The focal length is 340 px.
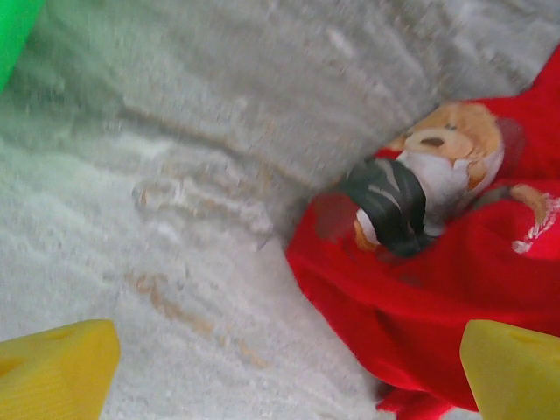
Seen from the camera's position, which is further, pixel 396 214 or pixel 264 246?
pixel 264 246

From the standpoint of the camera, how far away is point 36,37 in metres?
0.227

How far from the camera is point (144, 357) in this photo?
9.09 inches

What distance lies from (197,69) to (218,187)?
9.3cm

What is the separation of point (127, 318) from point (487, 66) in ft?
1.401

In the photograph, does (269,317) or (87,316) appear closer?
(87,316)

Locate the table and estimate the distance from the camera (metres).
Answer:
[176, 175], 0.250 metres

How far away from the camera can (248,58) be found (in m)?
0.278

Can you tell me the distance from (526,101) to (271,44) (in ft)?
0.949

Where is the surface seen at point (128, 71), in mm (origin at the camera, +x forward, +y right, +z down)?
(245, -112, -100)

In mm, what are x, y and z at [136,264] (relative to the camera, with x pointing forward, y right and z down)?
(235, -101, 37)

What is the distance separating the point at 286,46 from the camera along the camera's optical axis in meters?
0.291

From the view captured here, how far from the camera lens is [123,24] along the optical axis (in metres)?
0.247

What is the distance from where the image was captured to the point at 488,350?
0.269ft

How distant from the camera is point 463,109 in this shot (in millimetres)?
303

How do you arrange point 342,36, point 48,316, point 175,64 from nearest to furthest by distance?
point 48,316, point 175,64, point 342,36

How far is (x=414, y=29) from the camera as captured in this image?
1.122 feet

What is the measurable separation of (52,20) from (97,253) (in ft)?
0.530
